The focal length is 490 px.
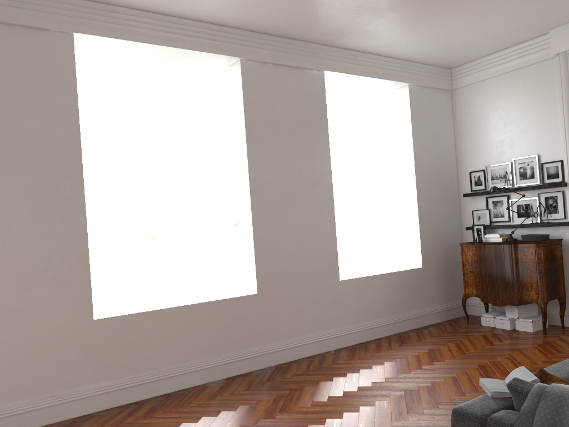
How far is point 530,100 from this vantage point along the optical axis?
6.95m

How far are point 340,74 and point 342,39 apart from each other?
0.51 meters

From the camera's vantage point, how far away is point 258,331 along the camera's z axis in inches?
228

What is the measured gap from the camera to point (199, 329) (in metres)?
5.38

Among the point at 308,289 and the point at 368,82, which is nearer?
the point at 308,289

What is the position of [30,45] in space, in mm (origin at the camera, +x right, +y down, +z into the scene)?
(-2356, -1657, 4565)

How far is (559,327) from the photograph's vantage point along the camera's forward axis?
22.0 ft

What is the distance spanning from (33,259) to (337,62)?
4430 mm

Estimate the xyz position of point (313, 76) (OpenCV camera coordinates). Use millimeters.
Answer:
(381, -1930, 6436)

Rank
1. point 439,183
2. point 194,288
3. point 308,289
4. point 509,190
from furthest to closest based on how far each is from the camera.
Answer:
point 194,288, point 439,183, point 509,190, point 308,289

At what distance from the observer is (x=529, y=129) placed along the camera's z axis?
6.99 metres

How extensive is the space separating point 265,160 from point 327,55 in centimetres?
177

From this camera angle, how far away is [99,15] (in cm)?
489

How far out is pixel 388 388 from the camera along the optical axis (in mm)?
4779

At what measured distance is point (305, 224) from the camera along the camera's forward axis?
6.25 m

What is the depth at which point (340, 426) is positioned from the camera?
3.96 m

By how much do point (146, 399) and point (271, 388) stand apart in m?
1.27

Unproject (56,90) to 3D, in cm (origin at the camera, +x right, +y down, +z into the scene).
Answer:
(-216, -127, 467)

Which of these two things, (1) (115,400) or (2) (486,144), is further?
(2) (486,144)

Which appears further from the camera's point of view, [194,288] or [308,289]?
[194,288]

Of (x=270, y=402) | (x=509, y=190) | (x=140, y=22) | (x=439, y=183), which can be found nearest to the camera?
(x=270, y=402)

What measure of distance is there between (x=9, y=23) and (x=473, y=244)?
6.22m

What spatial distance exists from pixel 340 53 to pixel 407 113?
154cm
